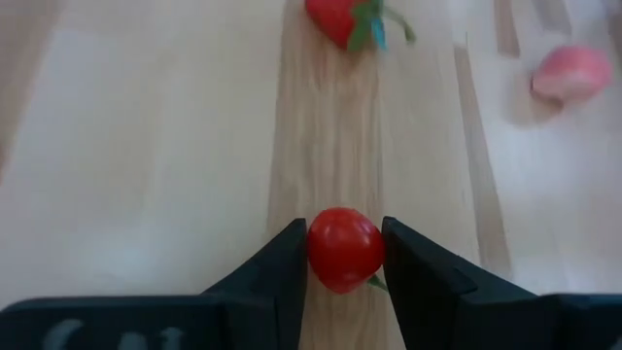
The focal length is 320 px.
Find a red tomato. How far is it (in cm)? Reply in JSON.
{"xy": [344, 237], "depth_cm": 9.1}
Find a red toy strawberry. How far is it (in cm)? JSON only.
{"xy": [346, 18], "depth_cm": 13.0}
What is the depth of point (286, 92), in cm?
13.5
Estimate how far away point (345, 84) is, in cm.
14.3
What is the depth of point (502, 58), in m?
0.17
